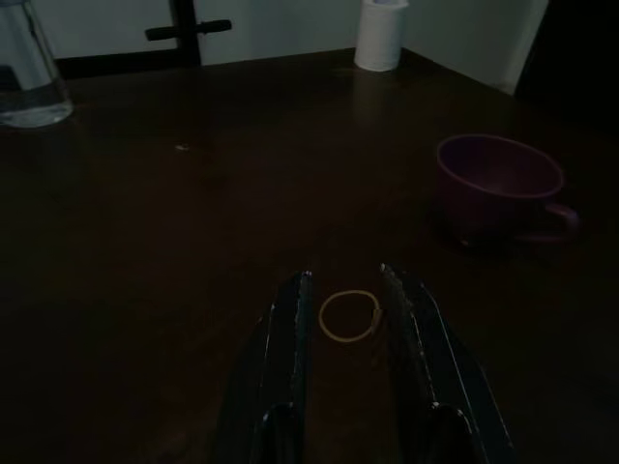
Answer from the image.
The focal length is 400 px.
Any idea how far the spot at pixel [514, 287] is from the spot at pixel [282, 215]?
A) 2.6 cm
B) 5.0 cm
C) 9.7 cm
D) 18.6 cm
D
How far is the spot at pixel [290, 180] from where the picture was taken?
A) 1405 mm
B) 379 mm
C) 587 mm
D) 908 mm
B
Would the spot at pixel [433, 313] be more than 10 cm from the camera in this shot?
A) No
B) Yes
A
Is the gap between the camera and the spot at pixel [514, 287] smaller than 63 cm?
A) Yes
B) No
A
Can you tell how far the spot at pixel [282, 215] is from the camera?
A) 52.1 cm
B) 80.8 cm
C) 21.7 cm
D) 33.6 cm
D
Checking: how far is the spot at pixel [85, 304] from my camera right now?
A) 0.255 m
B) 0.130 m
A
